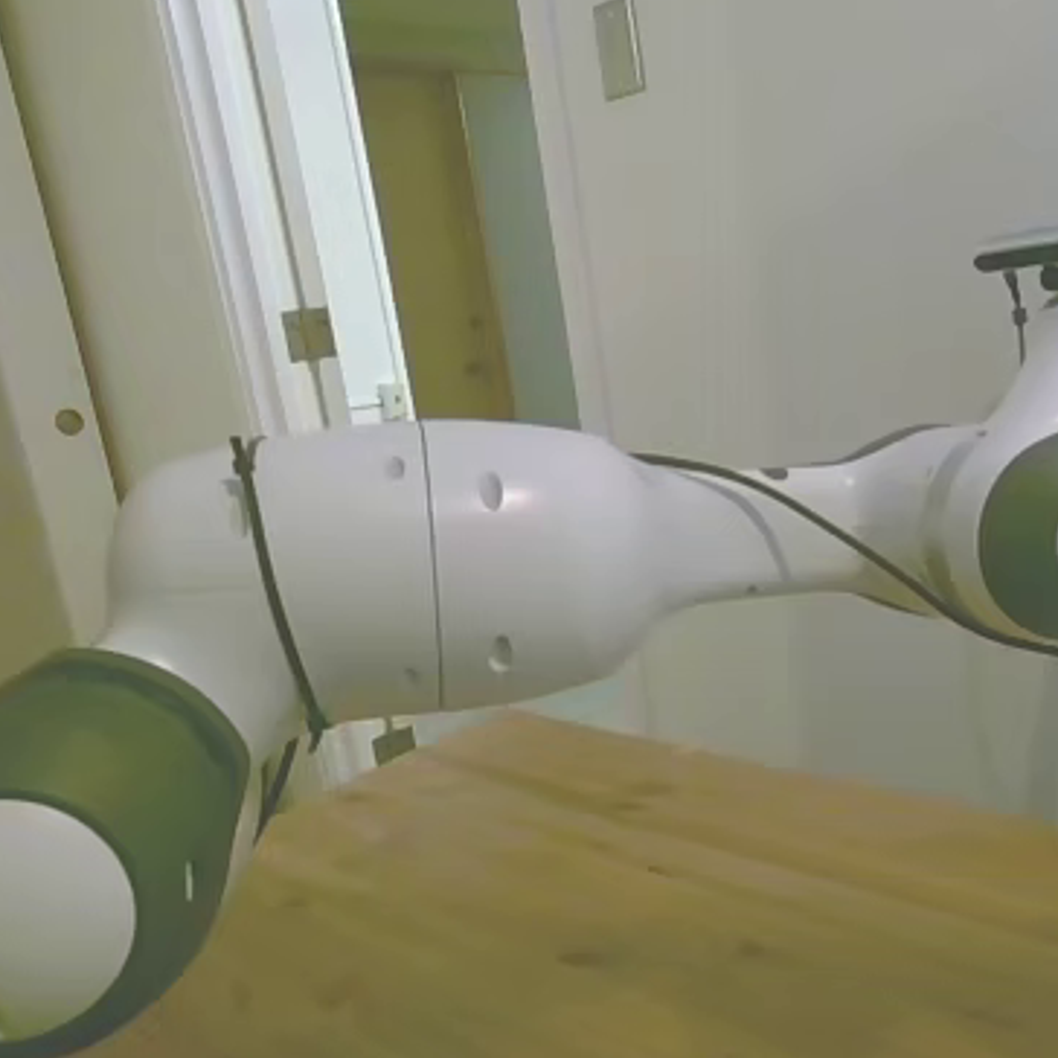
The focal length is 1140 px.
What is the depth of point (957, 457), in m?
0.49
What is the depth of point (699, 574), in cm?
52.0
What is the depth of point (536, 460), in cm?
39.7
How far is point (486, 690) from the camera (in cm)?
40.3
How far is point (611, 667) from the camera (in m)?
0.43
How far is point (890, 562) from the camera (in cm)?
53.5
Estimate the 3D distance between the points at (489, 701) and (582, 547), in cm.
6.8
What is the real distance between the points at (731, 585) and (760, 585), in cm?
1.6
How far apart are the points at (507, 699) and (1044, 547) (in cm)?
21.4
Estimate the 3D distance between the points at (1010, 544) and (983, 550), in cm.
1.1
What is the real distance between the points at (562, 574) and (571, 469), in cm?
3.9
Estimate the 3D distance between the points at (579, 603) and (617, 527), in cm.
3.2
